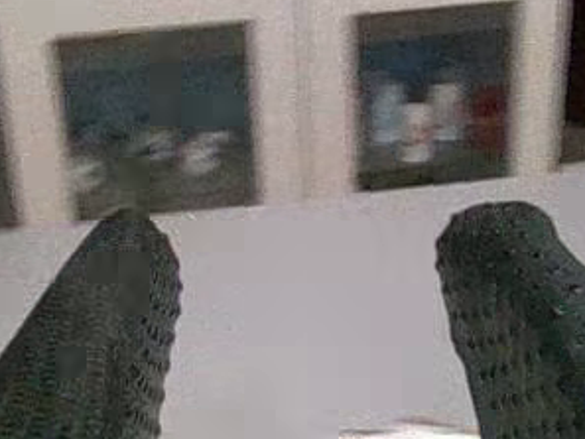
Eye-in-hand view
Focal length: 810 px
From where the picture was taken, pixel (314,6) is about 96.6 cm away.
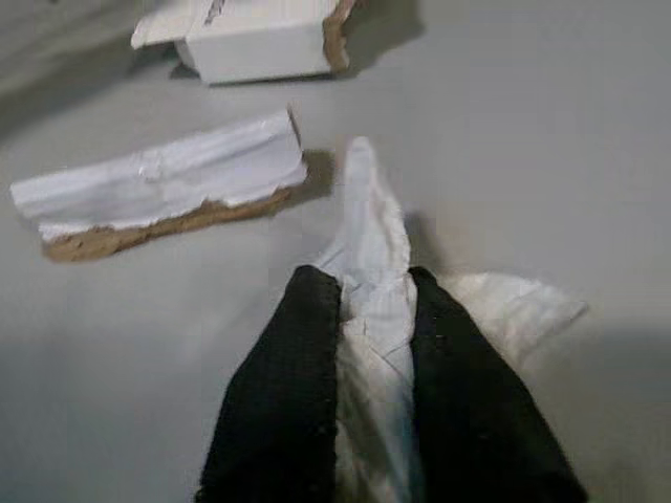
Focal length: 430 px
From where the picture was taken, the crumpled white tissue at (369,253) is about 9.3 cm away.
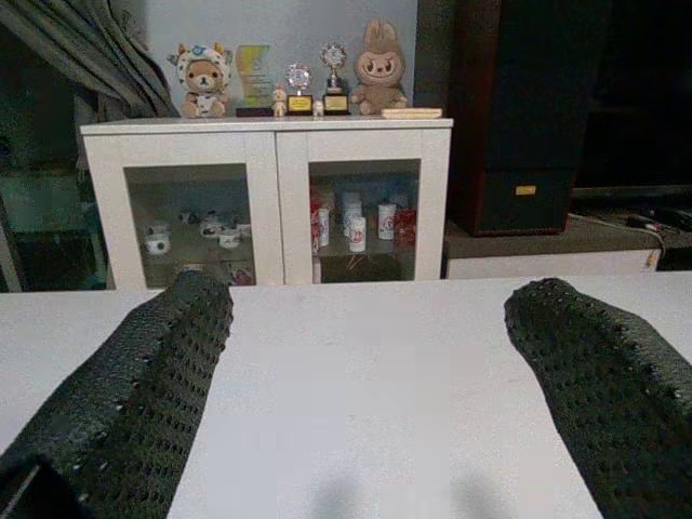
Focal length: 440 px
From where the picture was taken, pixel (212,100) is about 105.2 cm away.
